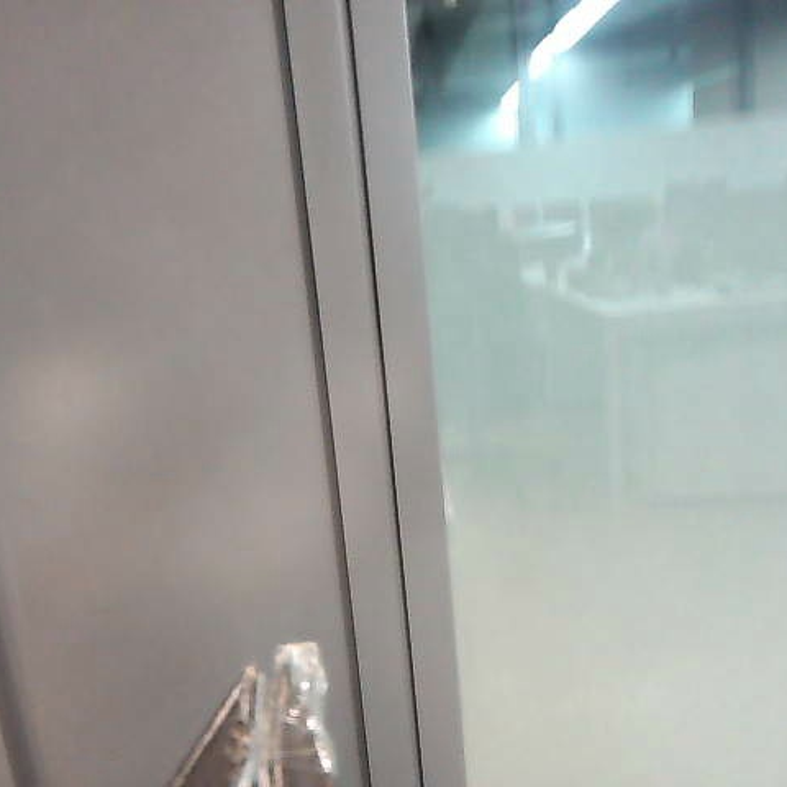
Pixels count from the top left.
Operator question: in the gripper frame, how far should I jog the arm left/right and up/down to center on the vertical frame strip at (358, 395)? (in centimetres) 1.2 cm right; 10.6 cm down
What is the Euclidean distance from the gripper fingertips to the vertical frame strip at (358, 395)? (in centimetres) 26.2 cm
